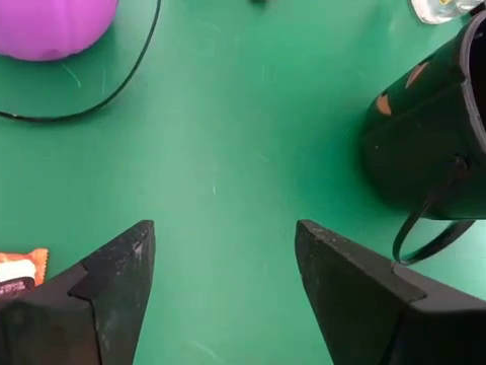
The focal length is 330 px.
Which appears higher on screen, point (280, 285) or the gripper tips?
the gripper tips

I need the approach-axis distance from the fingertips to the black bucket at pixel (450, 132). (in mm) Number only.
144

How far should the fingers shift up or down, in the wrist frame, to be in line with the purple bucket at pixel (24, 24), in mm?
77 up

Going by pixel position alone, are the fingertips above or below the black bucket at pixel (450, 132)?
below

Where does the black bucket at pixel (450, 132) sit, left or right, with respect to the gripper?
right

